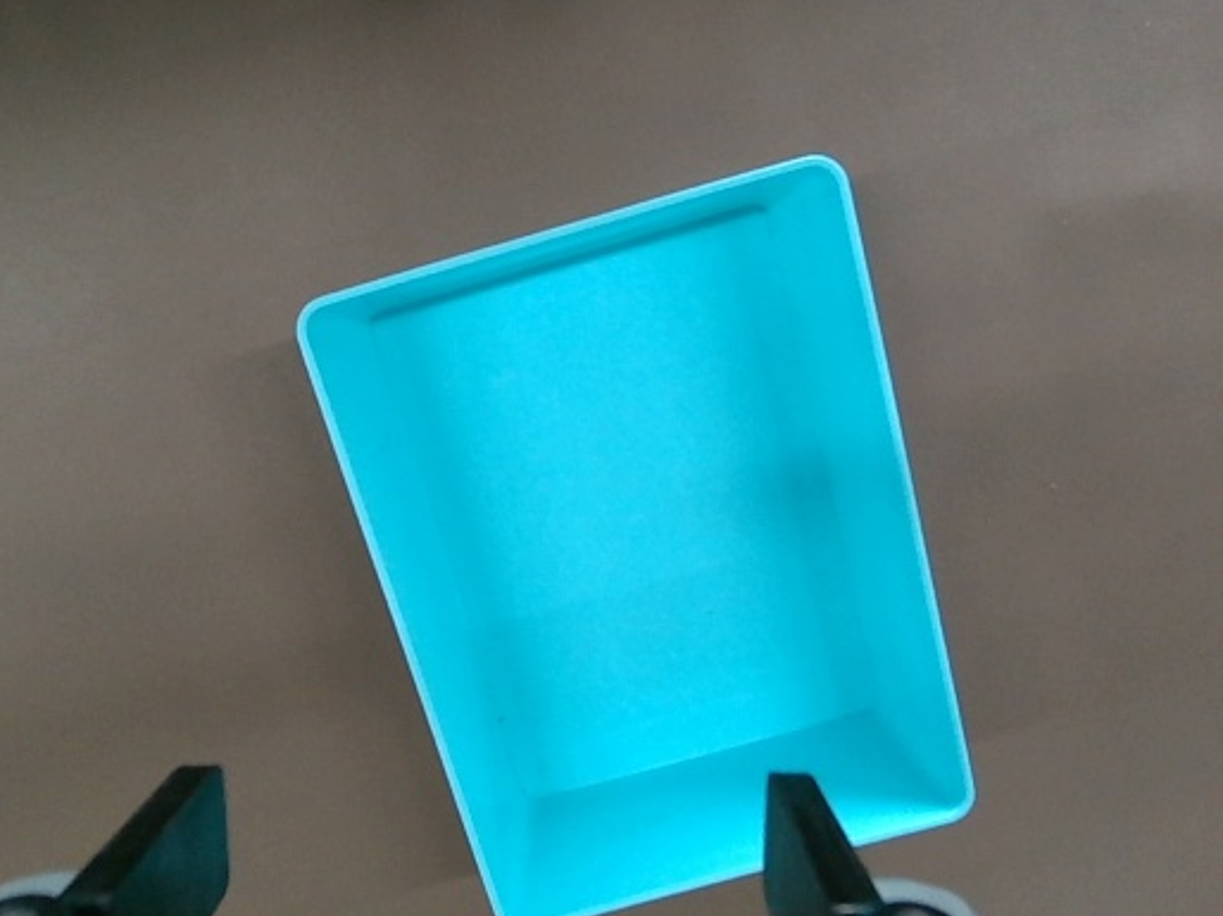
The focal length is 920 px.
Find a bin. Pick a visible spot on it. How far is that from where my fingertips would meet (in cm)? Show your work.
Where the fingertips would meet: at (504, 793), depth ≈ 16.4 cm
Bin: at (634, 550), depth ≈ 51.4 cm
Forward = object depth - fingertip depth = 51.4 - 16.4 = 35.0 cm
Right of the fingertips ≈ 4.9 cm
Down from the fingertips ≈ -0.8 cm
Distance = sqrt(forward^2 + right^2 + down^2) = sqrt(35.0^2 + 4.9^2 + (-0.8)^2) = 35.4 cm
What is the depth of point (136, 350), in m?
0.49
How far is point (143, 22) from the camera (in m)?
0.46
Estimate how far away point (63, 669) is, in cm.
52.2
